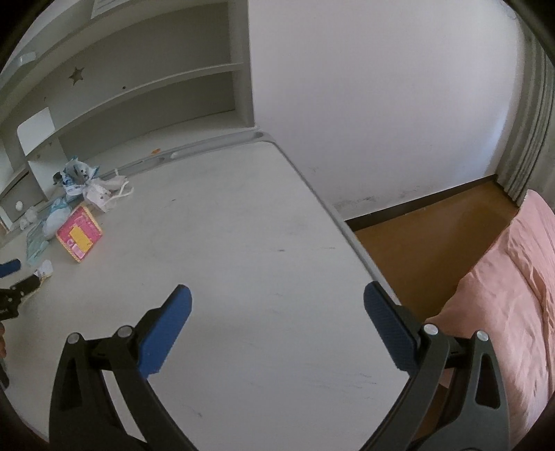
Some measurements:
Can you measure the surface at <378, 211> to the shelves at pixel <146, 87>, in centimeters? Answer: 102.3 cm.
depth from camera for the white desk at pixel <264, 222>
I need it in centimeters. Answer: 19.3 cm.
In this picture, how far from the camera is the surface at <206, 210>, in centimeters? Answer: 20.6 cm.
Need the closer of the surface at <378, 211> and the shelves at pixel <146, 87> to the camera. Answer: The shelves at pixel <146, 87>.
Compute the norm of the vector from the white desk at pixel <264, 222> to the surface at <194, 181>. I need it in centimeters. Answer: 11.2 cm.
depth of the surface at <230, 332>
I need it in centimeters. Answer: 12.8 cm.
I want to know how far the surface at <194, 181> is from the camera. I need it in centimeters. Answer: 24.0 cm.
